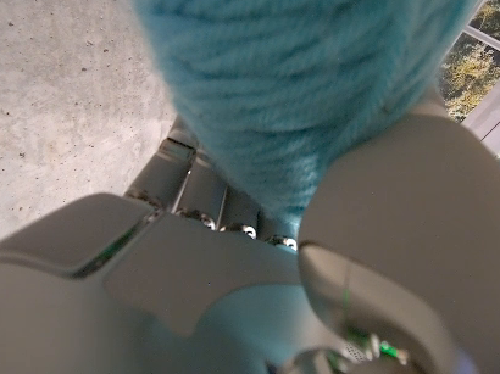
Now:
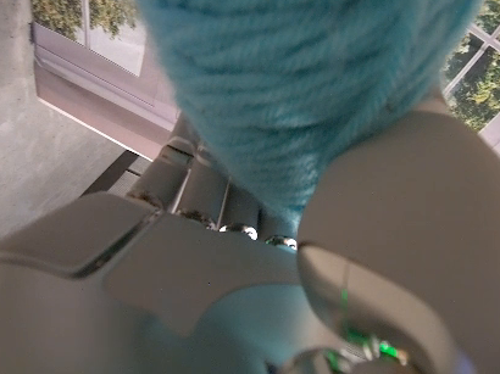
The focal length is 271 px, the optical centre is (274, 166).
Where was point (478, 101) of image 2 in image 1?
out of view
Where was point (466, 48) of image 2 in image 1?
out of view
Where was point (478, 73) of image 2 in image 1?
out of view
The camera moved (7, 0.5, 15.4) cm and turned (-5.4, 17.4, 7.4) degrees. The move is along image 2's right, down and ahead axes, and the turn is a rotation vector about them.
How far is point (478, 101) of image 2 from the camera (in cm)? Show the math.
Match in image 1: out of view, so can't triangulate
Depth by eye: about 55.2 cm
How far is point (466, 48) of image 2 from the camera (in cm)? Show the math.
Match in image 1: out of view, so can't triangulate
Depth by eye: about 50.5 cm
